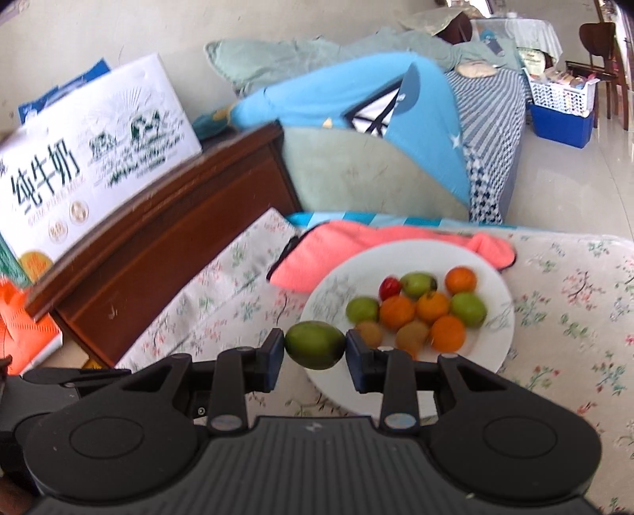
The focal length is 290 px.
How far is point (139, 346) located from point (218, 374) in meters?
0.342

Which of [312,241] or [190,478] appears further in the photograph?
[312,241]

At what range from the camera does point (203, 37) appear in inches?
25.91

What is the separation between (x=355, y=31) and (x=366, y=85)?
1.190m

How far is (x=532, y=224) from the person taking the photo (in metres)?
0.752

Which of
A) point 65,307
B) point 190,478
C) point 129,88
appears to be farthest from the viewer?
point 129,88

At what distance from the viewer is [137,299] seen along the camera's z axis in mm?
361

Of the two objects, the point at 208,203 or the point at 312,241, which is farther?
the point at 208,203

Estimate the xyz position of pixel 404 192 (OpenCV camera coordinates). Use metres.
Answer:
(0.137, -0.110, 0.414)

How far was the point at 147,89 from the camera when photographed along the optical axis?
34.5 cm

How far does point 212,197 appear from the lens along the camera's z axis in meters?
0.424

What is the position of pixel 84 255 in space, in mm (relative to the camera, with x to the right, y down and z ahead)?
(-279, -14, 284)

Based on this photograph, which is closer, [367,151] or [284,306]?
[284,306]

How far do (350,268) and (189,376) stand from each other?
0.265 metres

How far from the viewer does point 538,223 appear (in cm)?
74.5

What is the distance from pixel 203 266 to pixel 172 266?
0.052 metres

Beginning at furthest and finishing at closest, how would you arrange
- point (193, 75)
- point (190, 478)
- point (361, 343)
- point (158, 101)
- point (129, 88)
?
1. point (193, 75)
2. point (158, 101)
3. point (129, 88)
4. point (361, 343)
5. point (190, 478)

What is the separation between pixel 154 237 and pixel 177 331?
13.3 cm

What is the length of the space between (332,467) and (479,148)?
0.583 m

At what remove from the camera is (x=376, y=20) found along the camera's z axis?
1189 mm

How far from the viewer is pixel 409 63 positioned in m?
0.288

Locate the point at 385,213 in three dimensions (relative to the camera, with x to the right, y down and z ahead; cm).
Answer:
(11.9, -8.6, 46.6)

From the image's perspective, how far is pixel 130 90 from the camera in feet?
1.068
